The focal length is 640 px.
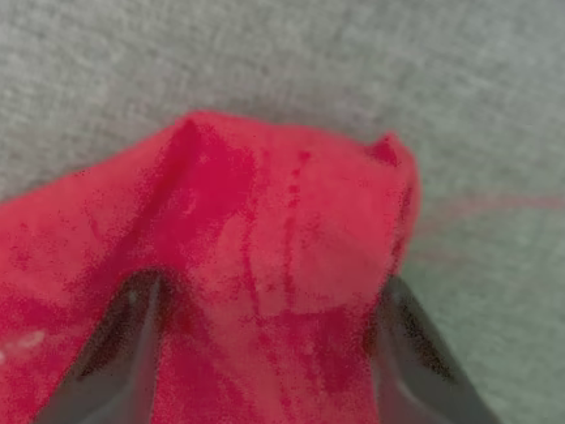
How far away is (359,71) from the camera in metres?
0.081

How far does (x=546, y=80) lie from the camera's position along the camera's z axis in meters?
0.080

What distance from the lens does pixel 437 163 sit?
0.275ft

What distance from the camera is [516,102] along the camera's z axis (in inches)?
3.19

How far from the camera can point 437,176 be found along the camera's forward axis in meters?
0.084

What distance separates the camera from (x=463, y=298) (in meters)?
0.089

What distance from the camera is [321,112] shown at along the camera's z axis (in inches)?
3.24

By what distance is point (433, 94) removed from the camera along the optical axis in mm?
81

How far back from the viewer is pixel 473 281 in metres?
0.088
